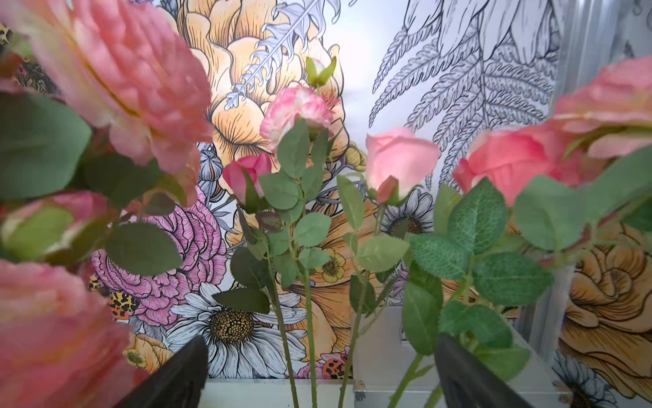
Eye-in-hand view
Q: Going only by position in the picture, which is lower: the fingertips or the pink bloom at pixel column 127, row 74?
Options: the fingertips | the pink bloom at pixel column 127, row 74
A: the fingertips
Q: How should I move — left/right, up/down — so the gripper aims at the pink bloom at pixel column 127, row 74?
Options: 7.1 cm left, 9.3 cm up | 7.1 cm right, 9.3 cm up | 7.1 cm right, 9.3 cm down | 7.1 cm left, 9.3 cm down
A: 7.1 cm left, 9.3 cm up
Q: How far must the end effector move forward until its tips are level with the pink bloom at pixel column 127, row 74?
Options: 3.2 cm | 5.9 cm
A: 3.2 cm
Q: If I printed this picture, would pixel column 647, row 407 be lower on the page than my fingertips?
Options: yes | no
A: yes
